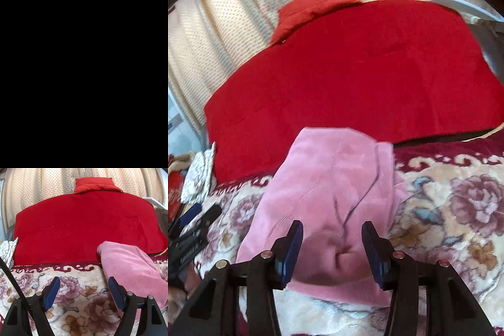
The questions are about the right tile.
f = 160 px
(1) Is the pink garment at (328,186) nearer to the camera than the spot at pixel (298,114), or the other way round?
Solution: The pink garment at (328,186).
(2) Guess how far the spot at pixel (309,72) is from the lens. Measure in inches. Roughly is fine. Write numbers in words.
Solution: Seventeen inches.
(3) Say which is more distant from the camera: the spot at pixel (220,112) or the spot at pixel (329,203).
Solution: The spot at pixel (220,112).
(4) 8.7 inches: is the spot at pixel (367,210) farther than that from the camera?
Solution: No.
